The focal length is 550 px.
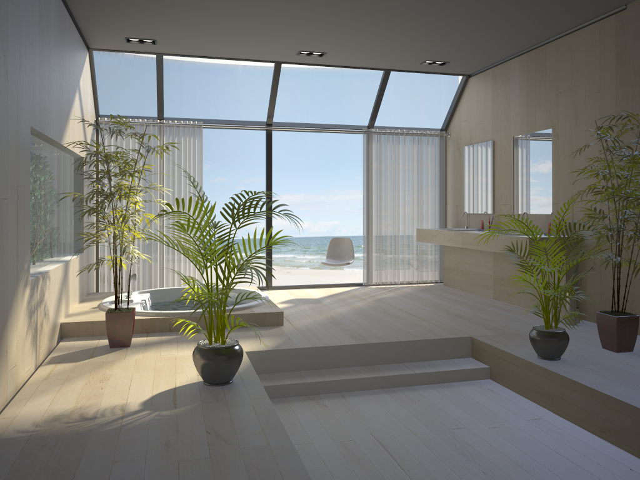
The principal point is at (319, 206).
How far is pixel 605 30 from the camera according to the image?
16.0ft

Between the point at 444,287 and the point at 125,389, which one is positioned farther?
the point at 444,287

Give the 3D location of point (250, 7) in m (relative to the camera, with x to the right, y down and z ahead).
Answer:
(-0.59, -1.70, 4.73)

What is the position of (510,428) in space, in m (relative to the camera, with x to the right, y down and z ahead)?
(1.13, 1.31, 3.28)

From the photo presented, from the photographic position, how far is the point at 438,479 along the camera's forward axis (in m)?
2.66

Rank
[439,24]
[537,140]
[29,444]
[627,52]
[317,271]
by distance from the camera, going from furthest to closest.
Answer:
[317,271] → [537,140] → [439,24] → [627,52] → [29,444]

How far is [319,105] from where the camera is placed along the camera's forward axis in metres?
17.6

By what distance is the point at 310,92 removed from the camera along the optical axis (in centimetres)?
1758

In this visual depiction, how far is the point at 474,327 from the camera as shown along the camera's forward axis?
482 centimetres

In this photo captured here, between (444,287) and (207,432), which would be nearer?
(207,432)

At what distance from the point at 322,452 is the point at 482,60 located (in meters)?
4.93

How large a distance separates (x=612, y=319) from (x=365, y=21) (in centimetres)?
322

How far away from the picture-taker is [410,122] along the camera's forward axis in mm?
17599

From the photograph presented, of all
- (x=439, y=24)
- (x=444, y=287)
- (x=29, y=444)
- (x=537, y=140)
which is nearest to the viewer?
(x=29, y=444)

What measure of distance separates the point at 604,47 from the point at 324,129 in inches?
132

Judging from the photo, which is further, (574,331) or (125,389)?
(574,331)

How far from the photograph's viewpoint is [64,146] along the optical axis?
4627 millimetres

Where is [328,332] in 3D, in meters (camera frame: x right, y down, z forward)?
(0.07, 1.05, 4.65)

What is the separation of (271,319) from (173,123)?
2989 mm

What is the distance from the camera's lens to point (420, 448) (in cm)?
300

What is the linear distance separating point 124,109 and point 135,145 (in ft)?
33.6

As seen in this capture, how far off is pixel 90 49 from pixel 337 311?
382 cm

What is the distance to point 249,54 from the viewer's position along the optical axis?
6.16 meters
